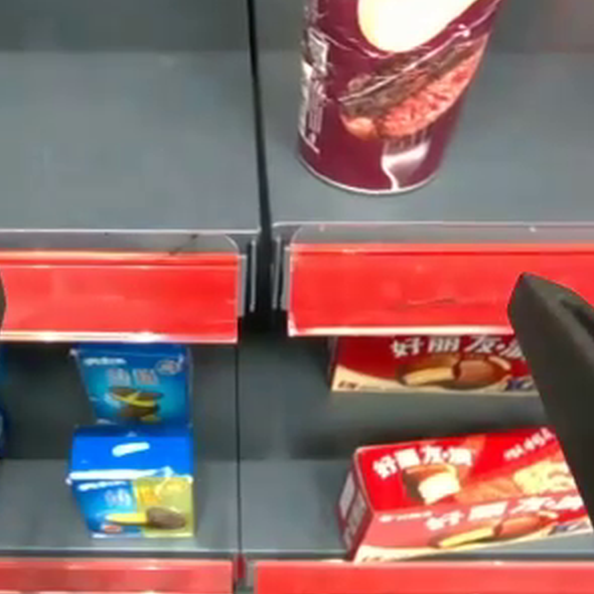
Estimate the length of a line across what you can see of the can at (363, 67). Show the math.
Physical span ≈ 6.7 cm
Edges: (303, 64), (474, 73)
Span in pixels = sqrt((474 - 303)^2 + (73 - 64)^2) = 171 px
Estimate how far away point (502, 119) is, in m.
0.316
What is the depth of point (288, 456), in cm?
57.3
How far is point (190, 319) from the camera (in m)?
0.295
